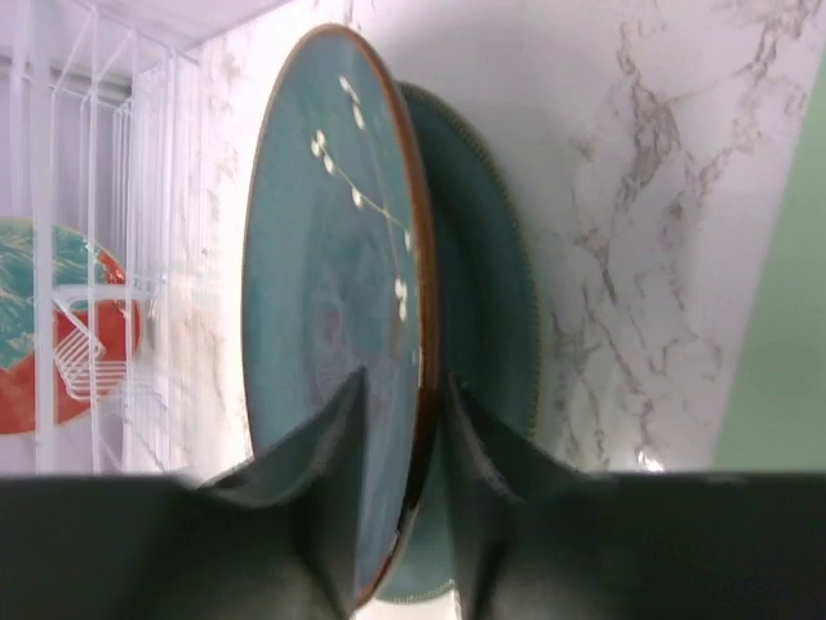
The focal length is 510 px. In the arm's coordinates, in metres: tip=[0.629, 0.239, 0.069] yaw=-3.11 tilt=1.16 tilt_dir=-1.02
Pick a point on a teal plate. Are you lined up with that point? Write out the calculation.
Teal plate: at (488, 296)
Spot straight below the gripper: (508, 373)
Offset right in the picture ≈ 0.008 m, after correcting for the viewing angle (in raw pixels, the point is left of the landing spot)
Offset up in the picture ≈ 0.026 m
Picture right, in the arm's axes = (cos(yaw), sin(yaw)) = (cos(-3.11), sin(-3.11)) = (-1.000, -0.032)
Picture up, in the arm's axes = (-sin(yaw), cos(yaw)) = (0.032, -1.000)
Move = offset right * picture right + offset up * picture up = 0.008 * (-1.000, -0.032) + 0.026 * (0.032, -1.000) = (-0.007, -0.026) m
Target = tip + move = (0.629, 0.239) + (-0.007, -0.026) = (0.622, 0.213) m
Length of the move = sqrt((-0.007)^2 + (-0.026)^2) = 0.027 m
Lined up (within 0.02 m)? 0.027 >= 0.02, so no
